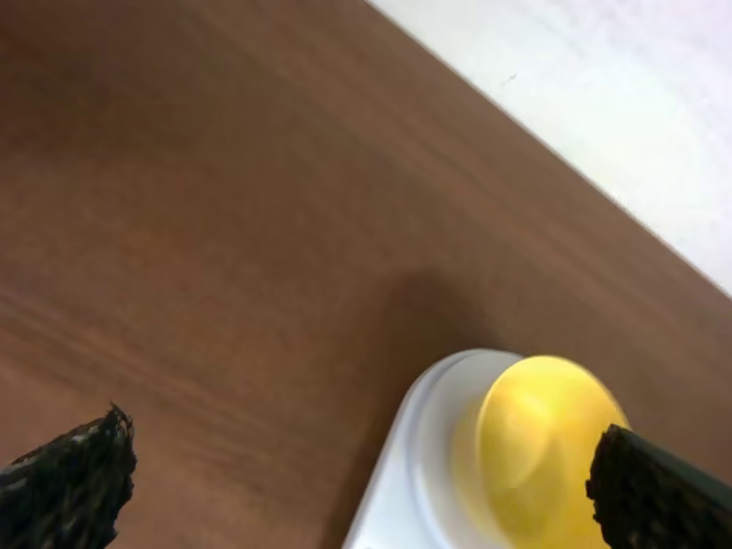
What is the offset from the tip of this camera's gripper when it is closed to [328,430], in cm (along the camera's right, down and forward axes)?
(-2.4, 6.5, 21.8)

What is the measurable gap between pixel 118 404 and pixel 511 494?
23.7 centimetres

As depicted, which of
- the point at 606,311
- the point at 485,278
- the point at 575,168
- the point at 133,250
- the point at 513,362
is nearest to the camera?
the point at 133,250

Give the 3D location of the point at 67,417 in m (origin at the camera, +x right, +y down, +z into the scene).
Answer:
(-0.155, 0.074, 0.257)

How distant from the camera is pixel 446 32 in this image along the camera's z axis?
18.62 inches

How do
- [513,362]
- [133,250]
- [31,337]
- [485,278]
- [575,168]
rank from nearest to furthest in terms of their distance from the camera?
1. [31,337]
2. [133,250]
3. [513,362]
4. [485,278]
5. [575,168]

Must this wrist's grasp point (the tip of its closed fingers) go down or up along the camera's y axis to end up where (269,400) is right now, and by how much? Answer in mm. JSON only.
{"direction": "down", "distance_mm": 43}

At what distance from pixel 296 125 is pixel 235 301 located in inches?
6.06

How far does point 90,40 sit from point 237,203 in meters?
0.150

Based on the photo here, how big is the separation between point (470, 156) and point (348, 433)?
0.280 metres

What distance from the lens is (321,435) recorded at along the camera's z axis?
31.0cm

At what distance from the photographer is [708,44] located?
39.2 cm

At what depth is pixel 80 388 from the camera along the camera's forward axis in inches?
10.40

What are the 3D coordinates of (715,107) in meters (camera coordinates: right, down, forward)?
(0.306, -0.146, 0.425)

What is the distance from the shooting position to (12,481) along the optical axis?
2.68 inches

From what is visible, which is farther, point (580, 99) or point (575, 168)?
point (575, 168)

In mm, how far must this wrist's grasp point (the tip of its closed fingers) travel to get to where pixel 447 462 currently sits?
222

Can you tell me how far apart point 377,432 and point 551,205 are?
0.973ft

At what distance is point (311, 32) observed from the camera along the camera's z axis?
43.3cm

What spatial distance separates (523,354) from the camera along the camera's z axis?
0.405 m

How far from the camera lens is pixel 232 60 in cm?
38.6

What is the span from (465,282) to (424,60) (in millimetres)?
232

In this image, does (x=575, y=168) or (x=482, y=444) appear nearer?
(x=482, y=444)

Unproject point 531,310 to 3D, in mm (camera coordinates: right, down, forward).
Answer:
(143, 31, 426)

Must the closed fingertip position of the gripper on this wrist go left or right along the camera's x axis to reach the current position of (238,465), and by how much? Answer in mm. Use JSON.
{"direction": "left", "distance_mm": 73}

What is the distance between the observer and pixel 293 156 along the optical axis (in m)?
0.378

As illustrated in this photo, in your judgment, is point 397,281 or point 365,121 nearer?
point 397,281
